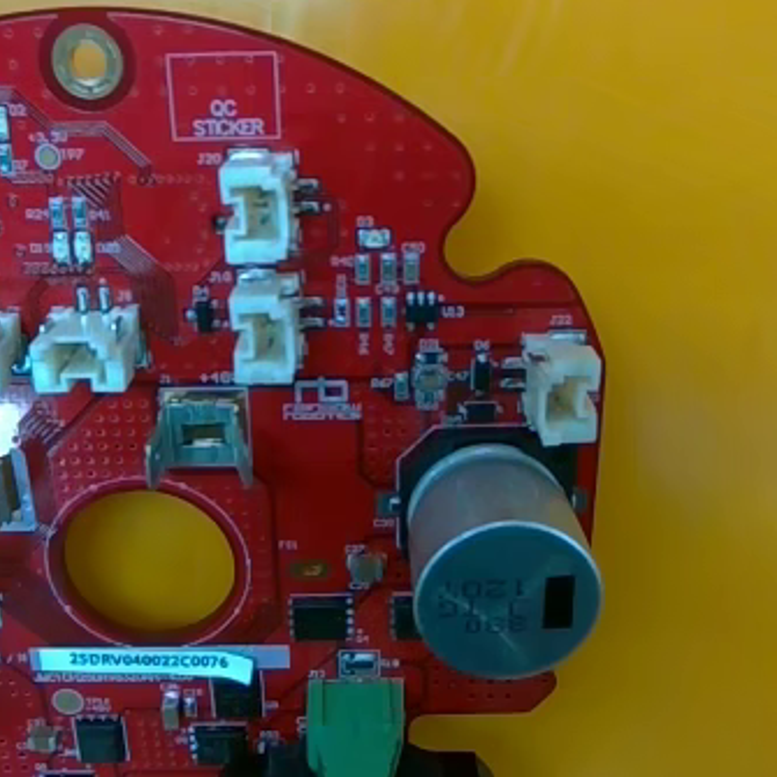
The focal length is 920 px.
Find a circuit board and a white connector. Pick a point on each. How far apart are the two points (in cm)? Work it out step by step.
Circuit board: pixel (265, 288), depth ≈ 8.6 cm
White connector: pixel (562, 365), depth ≈ 8.6 cm
Gap across the image ≈ 2.9 cm
Depth gap = 8.6 - 8.6 = 0.0 cm
Distance = √(gap across the image² + depth gap²) = √(2.9² + 0.0²) = 2.9 cm
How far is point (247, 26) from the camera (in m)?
0.092
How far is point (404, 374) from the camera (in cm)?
9.0
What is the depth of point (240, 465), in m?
0.090
